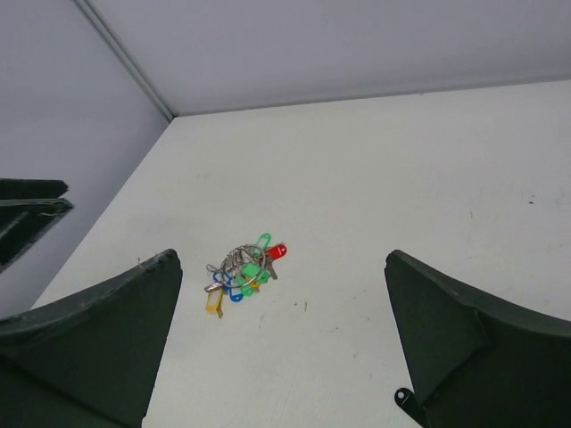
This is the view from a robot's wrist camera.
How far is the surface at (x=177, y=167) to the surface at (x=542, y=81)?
76.1cm
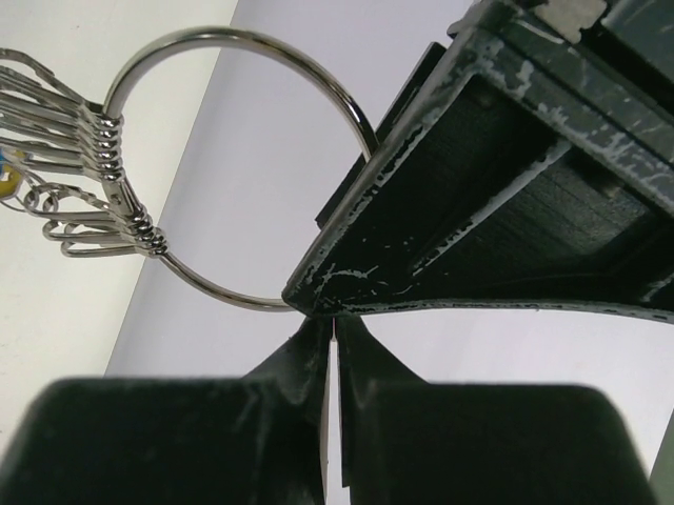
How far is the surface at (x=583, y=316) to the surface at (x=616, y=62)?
71.7cm
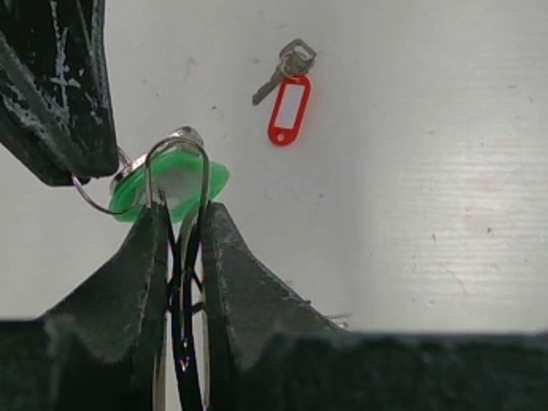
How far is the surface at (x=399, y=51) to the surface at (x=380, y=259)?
12.8cm
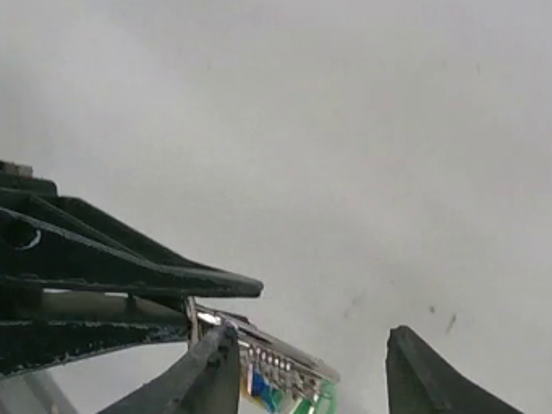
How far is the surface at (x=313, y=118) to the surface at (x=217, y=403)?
43.4cm
